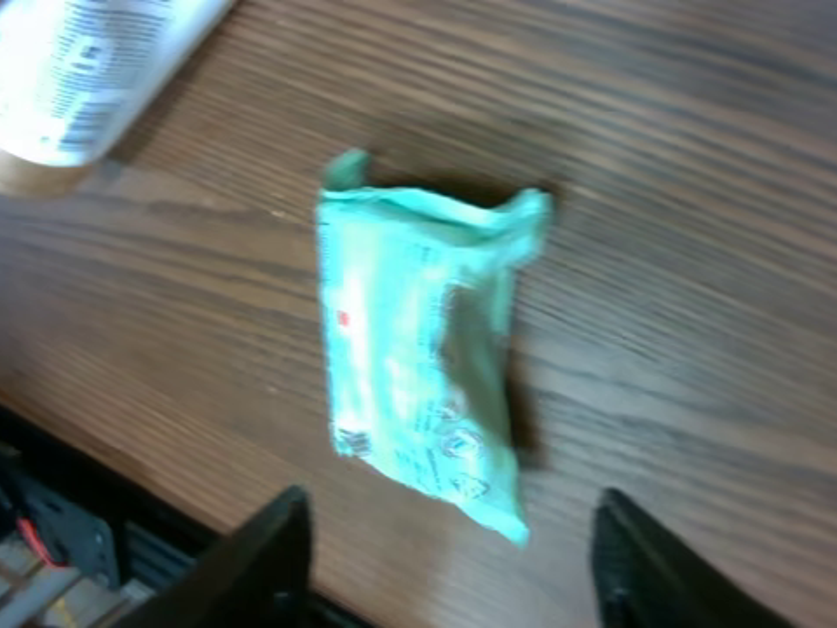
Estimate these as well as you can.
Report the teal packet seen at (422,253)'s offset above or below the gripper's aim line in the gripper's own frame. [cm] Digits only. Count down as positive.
-2.3
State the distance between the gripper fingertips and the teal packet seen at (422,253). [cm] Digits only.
7.5
